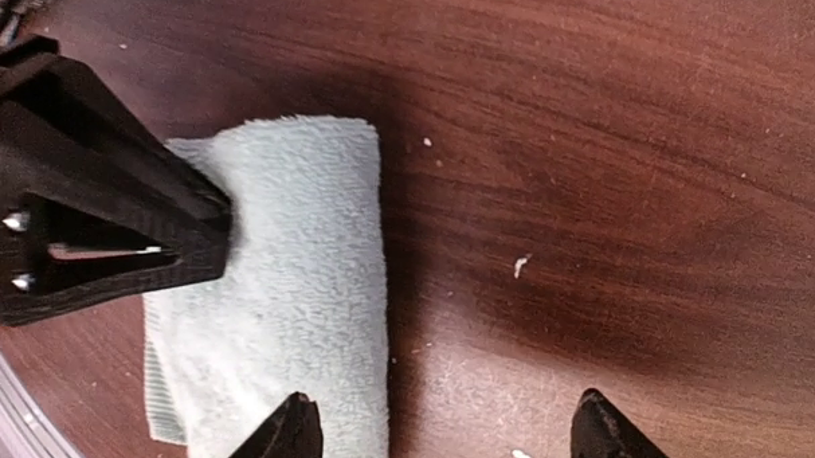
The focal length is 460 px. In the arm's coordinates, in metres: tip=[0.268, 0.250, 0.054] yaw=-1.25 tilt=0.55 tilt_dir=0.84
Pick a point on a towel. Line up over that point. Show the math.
Towel: at (290, 323)
Spot straight below the gripper: (488, 350)
Error right in the picture ≈ -0.048 m
Error up in the picture ≈ 0.015 m
Picture right, in the arm's axes = (cos(yaw), sin(yaw)) = (cos(-1.25), sin(-1.25)) = (0.315, -0.949)
Picture up, in the arm's axes = (-sin(yaw), cos(yaw)) = (0.949, 0.315)
Move = error right × picture right + error up × picture up = -0.048 × (0.315, -0.949) + 0.015 × (0.949, 0.315) = (-0.001, 0.050) m
Target = tip + move = (0.268, 0.250) + (-0.001, 0.050) = (0.267, 0.300) m
Length of the move = √((-0.001)² + 0.050²) = 0.050 m
Lined up before the move (within 0.02 m)? 0.050 ≥ 0.02, so no
